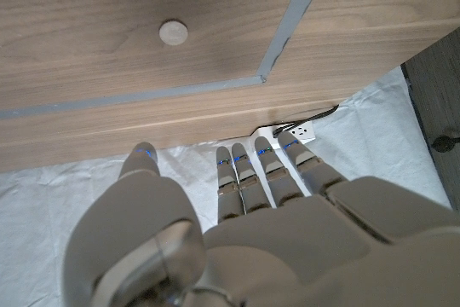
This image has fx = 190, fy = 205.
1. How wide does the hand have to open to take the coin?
approx. 2.3 cm
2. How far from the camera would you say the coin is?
approx. 15.8 cm
